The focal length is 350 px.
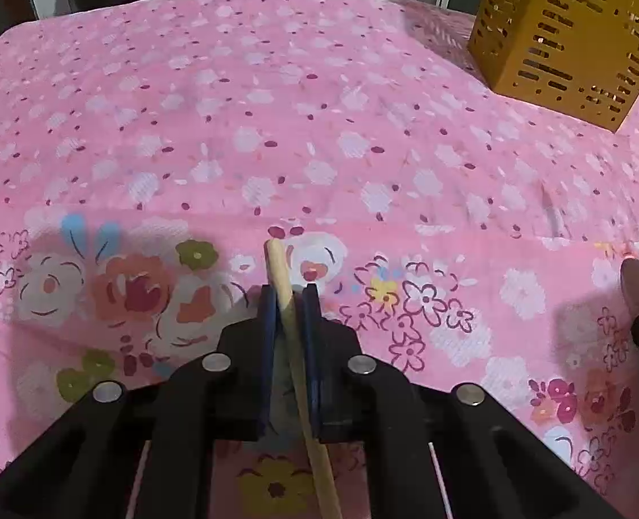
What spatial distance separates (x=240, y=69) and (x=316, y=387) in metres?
0.19

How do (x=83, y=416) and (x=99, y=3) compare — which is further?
(x=99, y=3)

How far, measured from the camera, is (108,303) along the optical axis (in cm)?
11.6

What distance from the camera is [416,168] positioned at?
165 mm

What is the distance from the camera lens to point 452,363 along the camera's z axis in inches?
4.82

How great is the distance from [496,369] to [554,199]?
0.356 ft

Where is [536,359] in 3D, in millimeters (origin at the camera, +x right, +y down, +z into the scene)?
(92, 45, 125)

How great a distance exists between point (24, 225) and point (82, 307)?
0.06 metres

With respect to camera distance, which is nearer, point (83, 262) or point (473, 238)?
point (83, 262)

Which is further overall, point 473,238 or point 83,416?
point 473,238

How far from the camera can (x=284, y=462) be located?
0.332 feet

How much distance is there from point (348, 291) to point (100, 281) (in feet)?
0.32

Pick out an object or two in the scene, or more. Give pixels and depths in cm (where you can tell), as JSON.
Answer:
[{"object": "pale wooden stick", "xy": [324, 466], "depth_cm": 9.9}, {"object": "pink flowered tablecloth", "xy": [232, 122], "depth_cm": 16.8}, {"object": "holder", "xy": [568, 31]}]

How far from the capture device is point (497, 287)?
13.9cm

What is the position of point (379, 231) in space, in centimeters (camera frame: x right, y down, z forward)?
(2.5, -1.1, 14.6)

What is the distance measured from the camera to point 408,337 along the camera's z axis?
126 millimetres

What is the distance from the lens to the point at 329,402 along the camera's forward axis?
0.236ft

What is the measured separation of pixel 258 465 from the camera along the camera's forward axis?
0.10 metres
